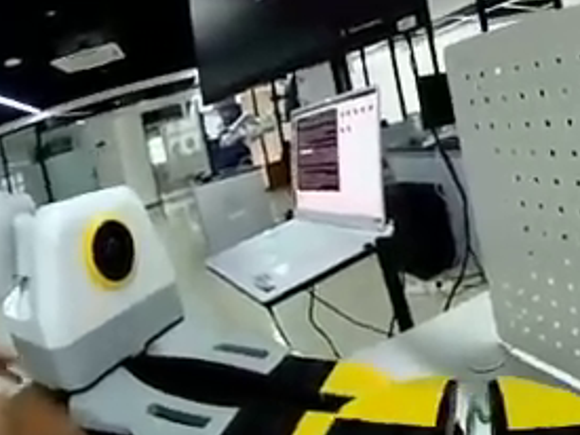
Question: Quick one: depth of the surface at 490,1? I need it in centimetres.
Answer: 393.6

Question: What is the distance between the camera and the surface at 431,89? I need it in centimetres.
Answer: 274.6

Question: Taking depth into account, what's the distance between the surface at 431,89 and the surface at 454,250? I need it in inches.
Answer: 42.1

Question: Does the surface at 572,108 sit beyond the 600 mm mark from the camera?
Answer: No.

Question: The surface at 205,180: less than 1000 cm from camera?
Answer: Yes.

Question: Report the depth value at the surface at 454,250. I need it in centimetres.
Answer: 266.4

